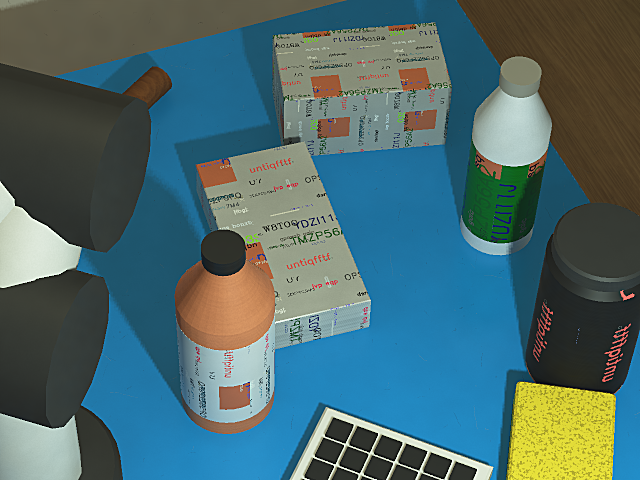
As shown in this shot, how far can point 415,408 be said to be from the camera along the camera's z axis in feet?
4.194

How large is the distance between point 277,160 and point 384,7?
0.795 ft

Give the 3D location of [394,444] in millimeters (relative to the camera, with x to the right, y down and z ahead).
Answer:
(54, 147, 1238)

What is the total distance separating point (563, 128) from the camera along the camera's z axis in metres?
2.663

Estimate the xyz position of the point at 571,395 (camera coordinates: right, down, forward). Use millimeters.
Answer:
(184, 114, 1254)

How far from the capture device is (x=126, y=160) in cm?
105.7

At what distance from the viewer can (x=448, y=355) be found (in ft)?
4.298

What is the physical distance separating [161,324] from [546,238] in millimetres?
319

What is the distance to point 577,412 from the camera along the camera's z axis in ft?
4.083

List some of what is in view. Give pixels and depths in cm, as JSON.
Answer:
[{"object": "box", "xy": [288, 239], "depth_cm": 133.5}, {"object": "bottle", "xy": [226, 337], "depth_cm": 116.9}]

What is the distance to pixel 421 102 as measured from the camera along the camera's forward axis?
140.6 cm

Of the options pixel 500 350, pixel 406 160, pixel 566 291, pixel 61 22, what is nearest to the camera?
pixel 566 291

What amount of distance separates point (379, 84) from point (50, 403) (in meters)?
0.475

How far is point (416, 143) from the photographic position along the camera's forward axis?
56.84 inches

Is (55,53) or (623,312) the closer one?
(623,312)

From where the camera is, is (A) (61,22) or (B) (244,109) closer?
(B) (244,109)

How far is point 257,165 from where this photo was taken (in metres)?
1.384

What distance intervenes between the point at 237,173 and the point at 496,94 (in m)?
0.229
